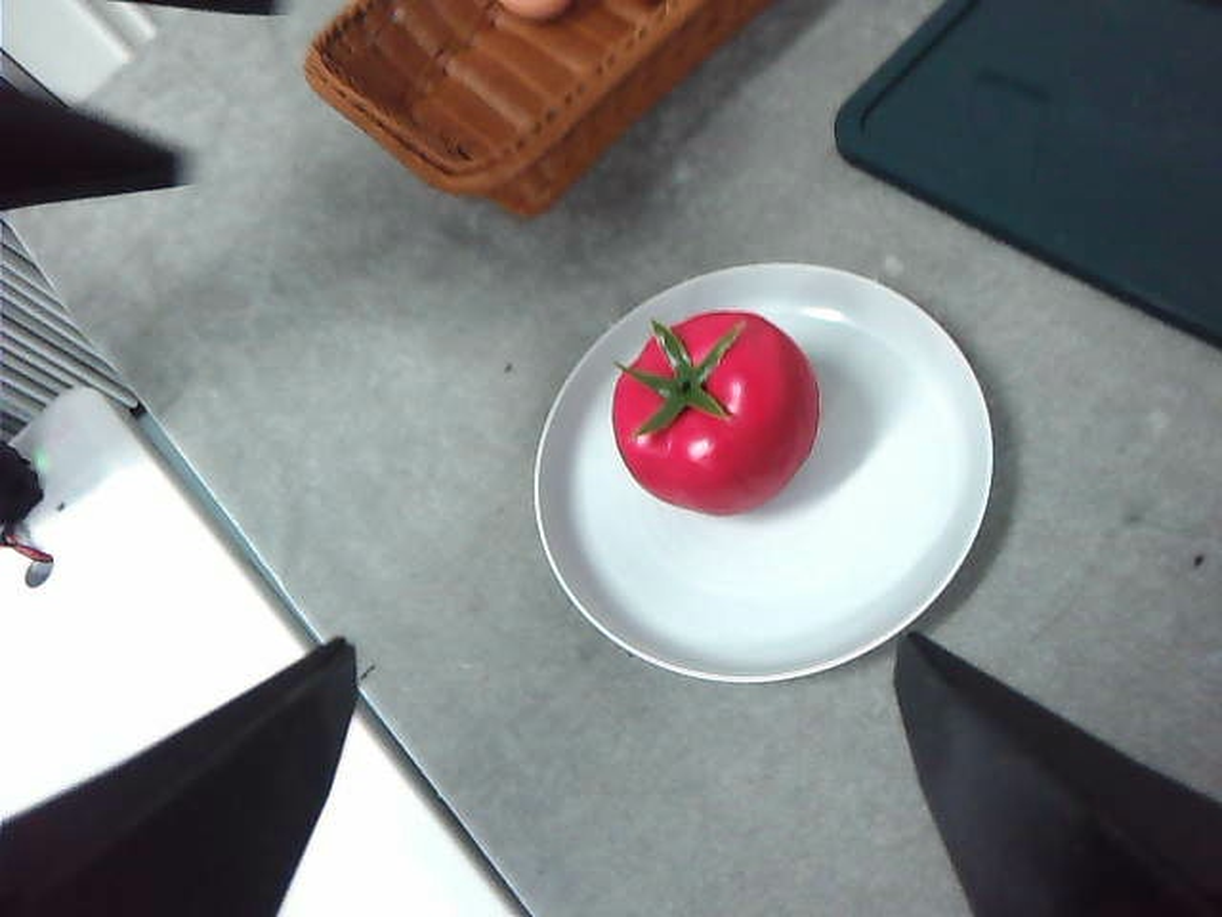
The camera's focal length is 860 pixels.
Operator: I'm curious how wide the plate is.
a: 36.8 cm b: 18.5 cm c: 4.7 cm d: 9.3 cm
Robot: b
Operator: What's the depth of the tomato in this frame?
a: 30.8 cm b: 52.0 cm
Robot: a
